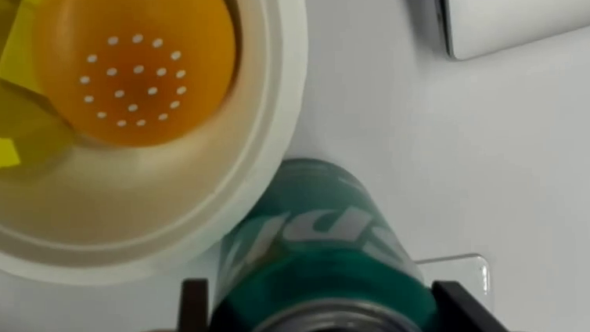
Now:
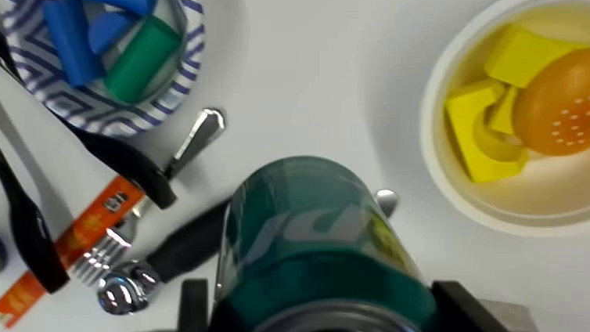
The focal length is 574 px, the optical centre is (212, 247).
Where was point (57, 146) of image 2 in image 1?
out of view
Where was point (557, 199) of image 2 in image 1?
[102, 220]
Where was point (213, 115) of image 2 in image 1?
out of view
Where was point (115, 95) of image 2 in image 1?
out of view
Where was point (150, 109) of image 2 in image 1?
out of view
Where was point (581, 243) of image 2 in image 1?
hidden
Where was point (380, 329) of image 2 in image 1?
moved
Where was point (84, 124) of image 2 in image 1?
out of view
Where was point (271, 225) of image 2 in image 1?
moved
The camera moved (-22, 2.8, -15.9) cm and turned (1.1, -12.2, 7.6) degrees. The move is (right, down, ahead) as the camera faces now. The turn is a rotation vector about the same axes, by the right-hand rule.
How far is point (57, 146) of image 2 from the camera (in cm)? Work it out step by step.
In image 1: out of view, so can't triangulate
Estimated depth ≈ 49.5 cm
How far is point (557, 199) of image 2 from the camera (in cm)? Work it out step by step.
In image 1: (102, 220)
Lens distortion: small
Corrected for the turn = (102, 220) rotated by (-1.1, 12.2, -7.6) degrees = (223, 238)
Shift in x = 223 − 557 = -334 px
Pixels from centre = 223 − 212 = 11 px
Depth = (focal length × move right − pixels from centre × move ahead) / shift = (574 × (-22) − 11 × (-15.9)) / (-334) = (-12628 − (-174.9)) / (-334) = -12453.1 / (-334) = 37.3 cm
